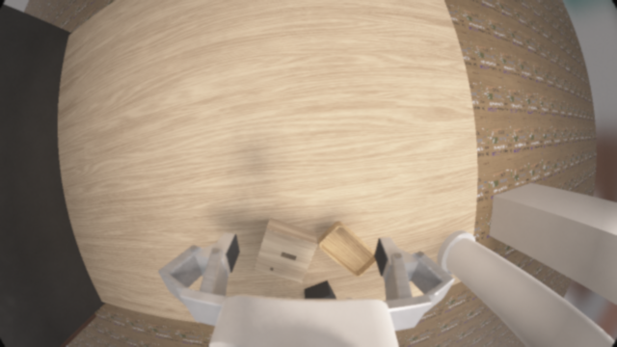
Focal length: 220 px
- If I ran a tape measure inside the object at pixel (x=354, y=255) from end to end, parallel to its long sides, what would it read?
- 88 mm
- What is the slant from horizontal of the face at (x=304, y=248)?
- 0°
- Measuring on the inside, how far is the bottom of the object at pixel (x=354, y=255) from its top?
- 15 mm
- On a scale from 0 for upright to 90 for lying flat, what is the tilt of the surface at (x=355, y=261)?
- 90°
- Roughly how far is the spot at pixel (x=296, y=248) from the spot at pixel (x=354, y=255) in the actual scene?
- 108 mm
